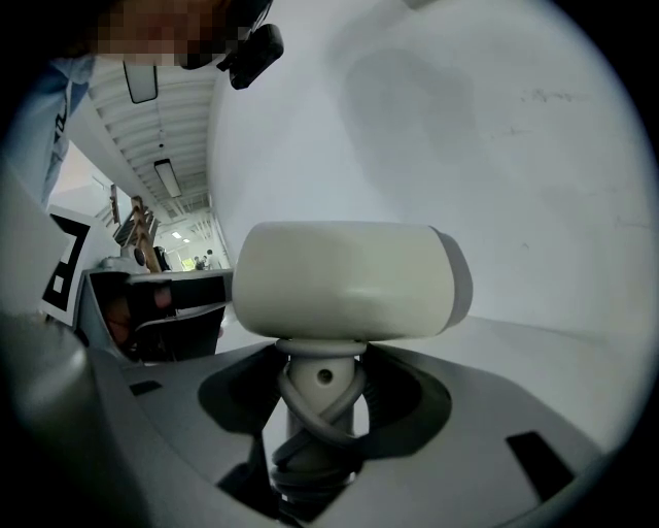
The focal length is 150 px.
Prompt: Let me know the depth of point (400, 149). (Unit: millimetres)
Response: 191 millimetres.

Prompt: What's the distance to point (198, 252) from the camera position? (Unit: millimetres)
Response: 6056 millimetres.

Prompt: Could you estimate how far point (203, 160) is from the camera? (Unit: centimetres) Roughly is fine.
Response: 179 centimetres.

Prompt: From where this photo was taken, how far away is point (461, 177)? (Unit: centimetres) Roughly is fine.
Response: 15 centimetres.

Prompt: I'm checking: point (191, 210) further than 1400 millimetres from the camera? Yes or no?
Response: Yes.

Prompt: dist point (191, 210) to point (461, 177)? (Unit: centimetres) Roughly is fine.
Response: 478 centimetres.

